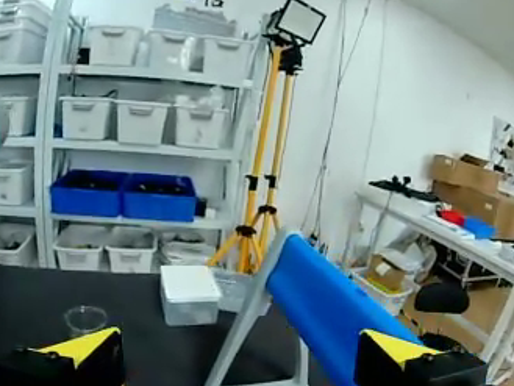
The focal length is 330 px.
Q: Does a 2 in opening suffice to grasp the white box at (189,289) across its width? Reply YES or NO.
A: NO
